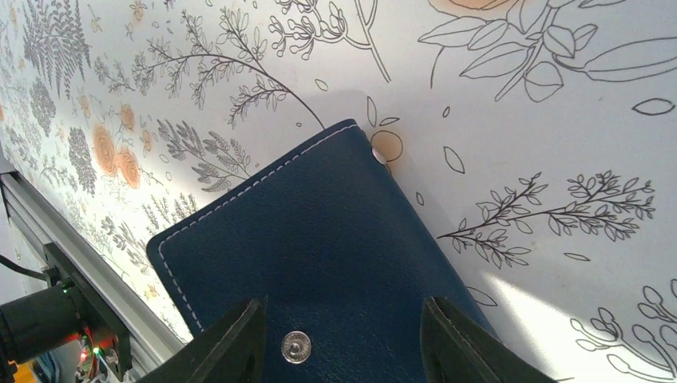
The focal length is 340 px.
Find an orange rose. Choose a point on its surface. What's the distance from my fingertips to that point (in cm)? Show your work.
Where the fingertips would meet: at (346, 316), depth ≈ 9.5 cm
Orange rose: at (104, 147), depth ≈ 26.6 cm
Forward = object depth − fingertip depth = 26.6 − 9.5 = 17.1 cm
Right of the fingertips ≈ -18.6 cm
Down from the fingertips ≈ -7.1 cm
Total distance = √(forward² + right² + down²) = √(17.1² + (-18.6)² + (-7.1)²) = 26.2 cm
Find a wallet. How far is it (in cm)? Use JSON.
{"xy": [311, 241], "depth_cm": 10.7}
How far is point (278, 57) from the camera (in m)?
0.140
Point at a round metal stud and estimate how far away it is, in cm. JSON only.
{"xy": [297, 346], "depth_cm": 10.4}
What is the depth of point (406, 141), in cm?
11.5
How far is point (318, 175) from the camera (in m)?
0.110
